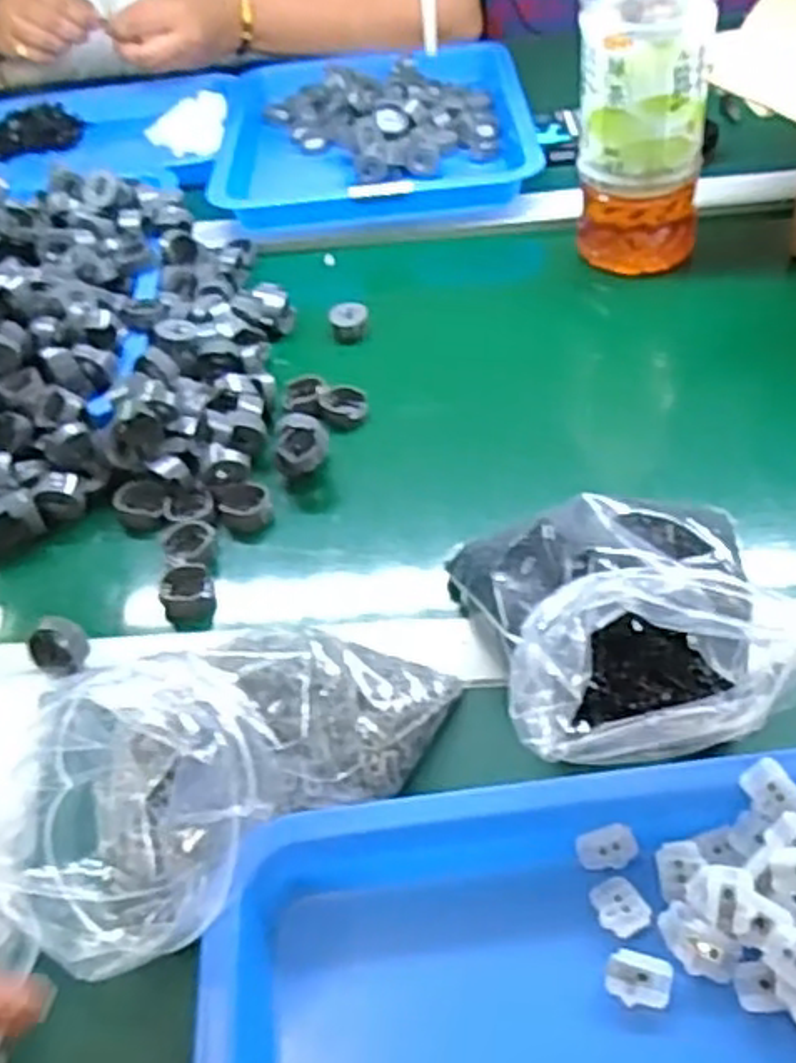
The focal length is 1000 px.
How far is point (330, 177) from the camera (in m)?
0.85
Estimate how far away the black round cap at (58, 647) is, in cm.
46.6
